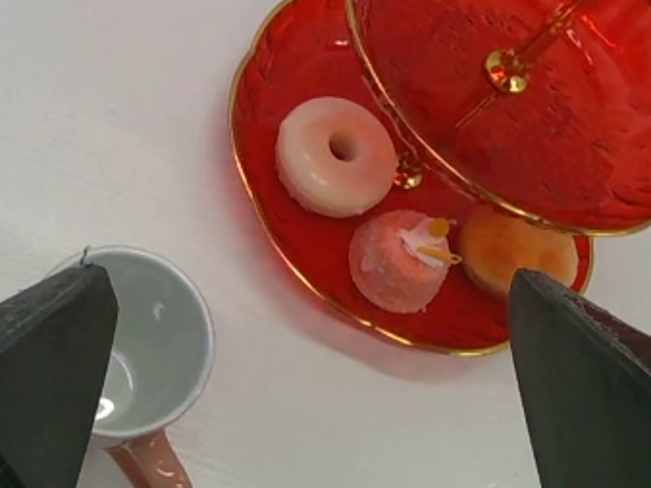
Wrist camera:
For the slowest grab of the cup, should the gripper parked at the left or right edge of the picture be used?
Right

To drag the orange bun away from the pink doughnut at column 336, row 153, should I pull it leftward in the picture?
No

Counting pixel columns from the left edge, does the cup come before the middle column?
Yes

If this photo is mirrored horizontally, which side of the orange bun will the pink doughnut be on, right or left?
Right

